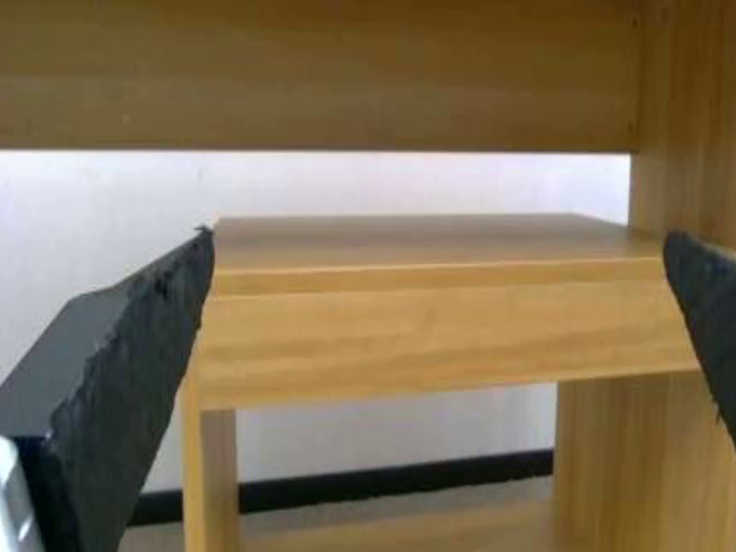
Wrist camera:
[request] What's the camera's distance to the spot at pixel column 256, row 443 (metres)? Just the number.
[reply] 1.093
[request] Nearer to camera: the spot at pixel column 630, row 418, or the spot at pixel column 279, row 541?
[reply] spot at pixel column 630, row 418
[request] distance from the spot at pixel column 279, row 541 to the spot at pixel column 415, row 101 (metres)? Just the number.
[reply] 0.555
[request] Where along the depth axis is the spot at pixel column 239, row 123, counting from the camera (metres)? Just the number.
[reply] 0.716
[request] Tell me how far it is between the spot at pixel column 239, row 123 and the spot at pixel column 630, row 418. Use metres. Just the number.
[reply] 0.578
